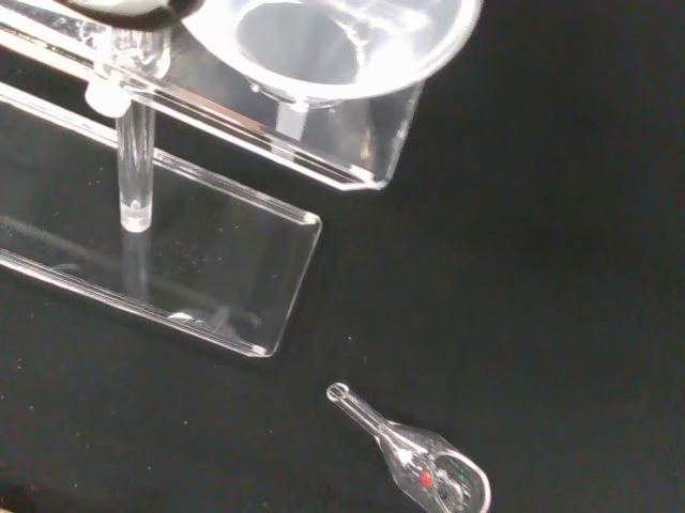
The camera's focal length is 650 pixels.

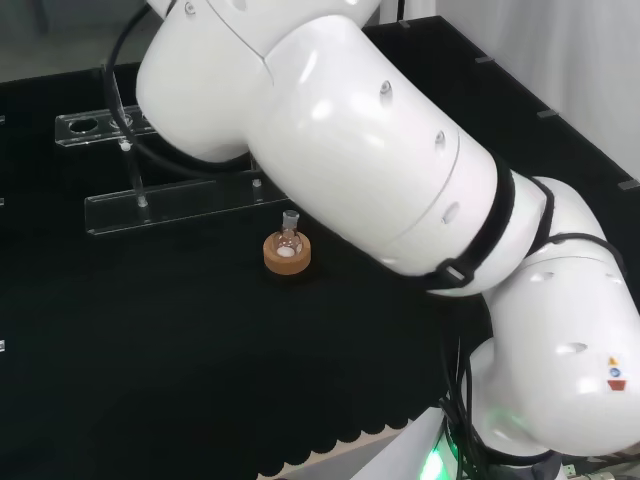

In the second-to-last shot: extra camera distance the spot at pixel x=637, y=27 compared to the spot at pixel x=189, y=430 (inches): 9.2
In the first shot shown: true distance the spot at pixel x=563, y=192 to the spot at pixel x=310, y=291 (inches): 8.3
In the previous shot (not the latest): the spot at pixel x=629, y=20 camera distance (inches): 22.8
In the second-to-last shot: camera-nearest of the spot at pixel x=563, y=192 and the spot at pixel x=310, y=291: spot at pixel x=310, y=291
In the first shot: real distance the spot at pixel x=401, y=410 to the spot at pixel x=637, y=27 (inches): 16.4
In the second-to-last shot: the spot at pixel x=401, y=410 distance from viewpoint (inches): 15.0
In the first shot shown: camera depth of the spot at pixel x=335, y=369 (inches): 15.0
